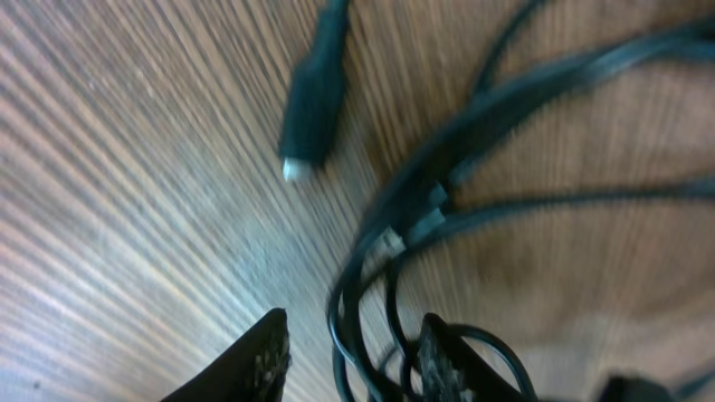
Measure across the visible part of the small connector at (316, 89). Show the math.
True size ≈ 1.2 cm
Edges: (291, 84), (343, 95)
Apparent size = √((343 − 291)² + (95 − 84)²) = 53 px
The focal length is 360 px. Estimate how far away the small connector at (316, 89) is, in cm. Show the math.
Distance from the camera = focal length × true size / apparent size = 360 × 1.2 / 53 = 8.2 cm
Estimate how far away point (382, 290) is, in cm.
13.0
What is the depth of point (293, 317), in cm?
14.1
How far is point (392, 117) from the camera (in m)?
0.088
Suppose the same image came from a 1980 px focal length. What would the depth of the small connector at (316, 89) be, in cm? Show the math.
Distance from the camera = focal length × true size / apparent size = 1980 × 1.2 / 53 = 44.8 cm
